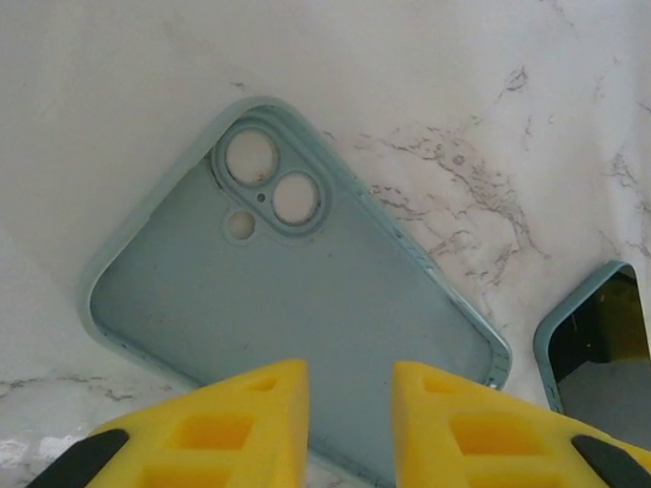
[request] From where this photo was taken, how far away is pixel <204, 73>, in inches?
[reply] Approx. 4.8in
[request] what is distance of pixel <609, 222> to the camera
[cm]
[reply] Approx. 23.0cm
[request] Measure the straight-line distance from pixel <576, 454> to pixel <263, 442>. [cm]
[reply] Approx. 4.0cm
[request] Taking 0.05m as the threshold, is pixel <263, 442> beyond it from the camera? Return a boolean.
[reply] True
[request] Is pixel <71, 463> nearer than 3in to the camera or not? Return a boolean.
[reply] True
